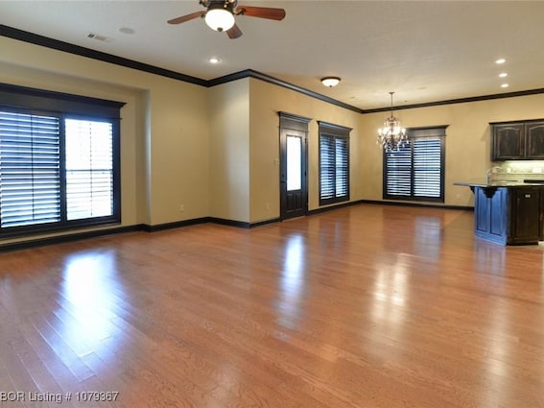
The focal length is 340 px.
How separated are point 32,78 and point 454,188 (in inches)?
393

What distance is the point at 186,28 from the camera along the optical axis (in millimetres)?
4712

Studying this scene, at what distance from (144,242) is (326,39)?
436 cm

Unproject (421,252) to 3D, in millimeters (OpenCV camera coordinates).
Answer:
(2177, 712, 4913)

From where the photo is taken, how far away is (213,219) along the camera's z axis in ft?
25.2

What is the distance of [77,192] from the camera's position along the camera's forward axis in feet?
19.0

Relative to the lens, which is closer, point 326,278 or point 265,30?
point 326,278

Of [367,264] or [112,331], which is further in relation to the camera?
[367,264]

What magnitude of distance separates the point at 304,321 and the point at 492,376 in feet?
4.29

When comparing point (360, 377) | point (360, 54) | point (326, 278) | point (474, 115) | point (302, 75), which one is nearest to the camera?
point (360, 377)

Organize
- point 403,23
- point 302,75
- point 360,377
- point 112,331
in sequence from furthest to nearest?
1. point 302,75
2. point 403,23
3. point 112,331
4. point 360,377

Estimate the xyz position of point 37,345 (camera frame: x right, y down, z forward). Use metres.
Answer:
(-1.67, 1.01, 2.45)

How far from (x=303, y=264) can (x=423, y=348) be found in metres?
2.17

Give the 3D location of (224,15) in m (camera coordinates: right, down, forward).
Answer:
(-0.45, -1.82, 3.30)

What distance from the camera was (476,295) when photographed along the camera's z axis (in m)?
3.29

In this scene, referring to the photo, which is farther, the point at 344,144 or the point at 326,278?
the point at 344,144

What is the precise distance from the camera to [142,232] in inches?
260

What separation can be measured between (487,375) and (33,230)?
597 centimetres

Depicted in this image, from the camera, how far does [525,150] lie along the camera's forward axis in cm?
827

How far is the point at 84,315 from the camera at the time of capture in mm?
2951

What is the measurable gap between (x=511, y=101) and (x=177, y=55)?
8.19 m

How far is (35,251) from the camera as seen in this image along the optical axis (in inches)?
203

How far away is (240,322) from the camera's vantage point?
2.79 meters
